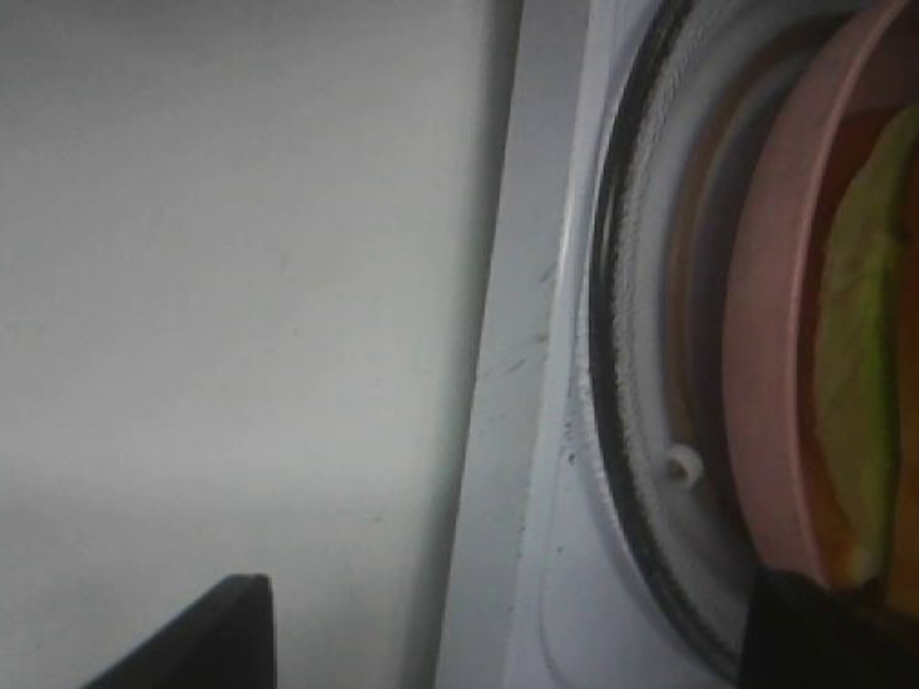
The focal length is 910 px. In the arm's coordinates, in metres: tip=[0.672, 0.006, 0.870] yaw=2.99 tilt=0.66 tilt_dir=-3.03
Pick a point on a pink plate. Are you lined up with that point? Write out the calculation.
Pink plate: pixel (901, 53)
Spot straight below the gripper: (185, 447)
Offset right in the image ≈ 0.190 m
Offset up in the image ≈ 0.102 m
Image right, in the arm's axes = (cos(yaw), sin(yaw)) = (cos(2.99), sin(2.99)) = (-0.989, 0.151)
Image up, in the arm's axes = (-sin(yaw), cos(yaw)) = (-0.151, -0.989)
Move = offset right * image right + offset up * image up = 0.190 * (-0.989, 0.151) + 0.102 * (-0.151, -0.989) = (-0.203, -0.072) m
New position = tip + move = (0.672, 0.006) + (-0.203, -0.072) = (0.469, -0.066) m
Length of the move = sqrt((-0.203)^2 + (-0.072)^2) = 0.215 m
Lined up (within 0.02 m)? 0.215 >= 0.02, so no
